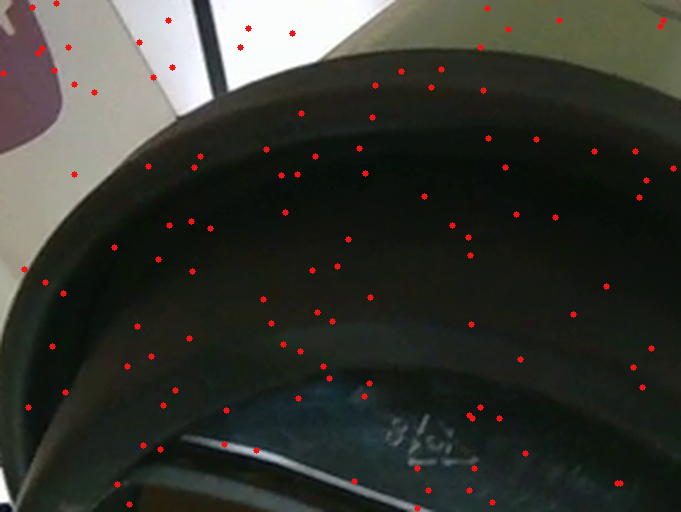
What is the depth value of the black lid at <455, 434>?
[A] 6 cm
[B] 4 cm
A
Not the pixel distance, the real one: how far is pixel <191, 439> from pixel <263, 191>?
2 cm
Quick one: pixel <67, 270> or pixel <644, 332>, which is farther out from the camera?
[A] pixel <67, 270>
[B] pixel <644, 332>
A
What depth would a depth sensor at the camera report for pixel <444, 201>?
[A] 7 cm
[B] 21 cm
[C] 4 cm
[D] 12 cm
A
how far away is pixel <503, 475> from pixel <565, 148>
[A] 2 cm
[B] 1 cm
A
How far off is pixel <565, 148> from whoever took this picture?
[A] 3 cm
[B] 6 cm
B
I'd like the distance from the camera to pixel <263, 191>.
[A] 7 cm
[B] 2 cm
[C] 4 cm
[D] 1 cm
A
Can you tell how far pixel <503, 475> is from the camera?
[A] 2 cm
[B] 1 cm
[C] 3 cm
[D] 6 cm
D
